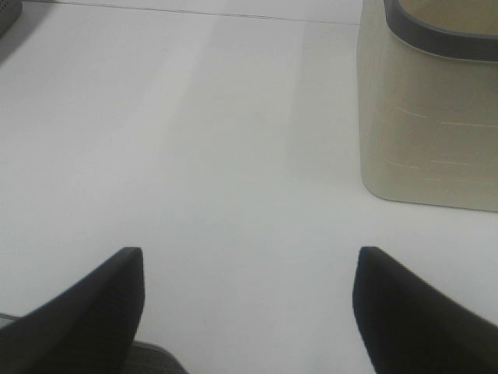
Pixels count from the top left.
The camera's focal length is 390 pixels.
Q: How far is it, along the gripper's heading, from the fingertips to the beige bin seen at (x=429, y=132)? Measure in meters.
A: 0.226
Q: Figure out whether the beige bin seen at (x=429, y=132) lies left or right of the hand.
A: right
